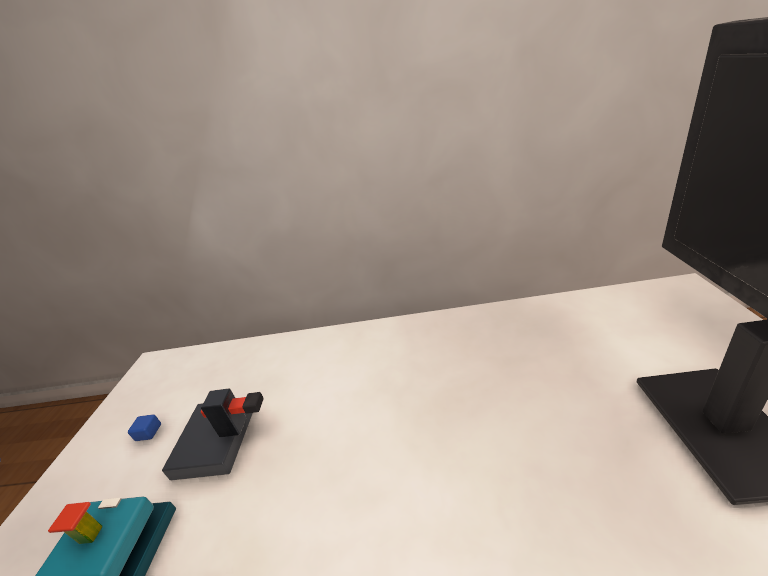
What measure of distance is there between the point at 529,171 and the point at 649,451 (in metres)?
1.227

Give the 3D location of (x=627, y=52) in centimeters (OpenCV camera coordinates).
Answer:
(89.8, -86.9, 136.7)

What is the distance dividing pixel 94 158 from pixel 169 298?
716mm

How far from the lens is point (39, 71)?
140.3 centimetres

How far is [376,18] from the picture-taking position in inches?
51.79

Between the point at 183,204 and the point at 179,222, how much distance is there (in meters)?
0.096

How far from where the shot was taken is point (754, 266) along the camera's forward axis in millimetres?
578

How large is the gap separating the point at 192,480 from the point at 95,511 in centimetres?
16.4

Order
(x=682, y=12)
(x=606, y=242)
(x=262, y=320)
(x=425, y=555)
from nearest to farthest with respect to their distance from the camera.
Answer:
(x=425, y=555) < (x=682, y=12) < (x=606, y=242) < (x=262, y=320)

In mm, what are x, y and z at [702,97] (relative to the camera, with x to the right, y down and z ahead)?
(547, -327, 637)

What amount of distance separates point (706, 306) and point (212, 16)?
179.5 centimetres

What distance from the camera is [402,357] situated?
100.0 centimetres

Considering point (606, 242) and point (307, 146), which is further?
point (606, 242)

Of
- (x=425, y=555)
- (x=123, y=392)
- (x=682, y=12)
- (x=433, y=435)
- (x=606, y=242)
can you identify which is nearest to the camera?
(x=425, y=555)

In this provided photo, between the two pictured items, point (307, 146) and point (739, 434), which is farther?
point (307, 146)

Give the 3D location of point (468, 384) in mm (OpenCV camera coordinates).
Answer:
(201, 229, 881)

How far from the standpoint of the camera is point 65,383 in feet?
7.452

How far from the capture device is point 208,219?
1.712 meters

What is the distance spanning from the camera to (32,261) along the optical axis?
1829 mm

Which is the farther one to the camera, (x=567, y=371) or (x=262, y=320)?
(x=262, y=320)

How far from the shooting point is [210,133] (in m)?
1.517

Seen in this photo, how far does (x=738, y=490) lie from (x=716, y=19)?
159.5cm

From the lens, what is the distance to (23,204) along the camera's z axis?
5.500 feet
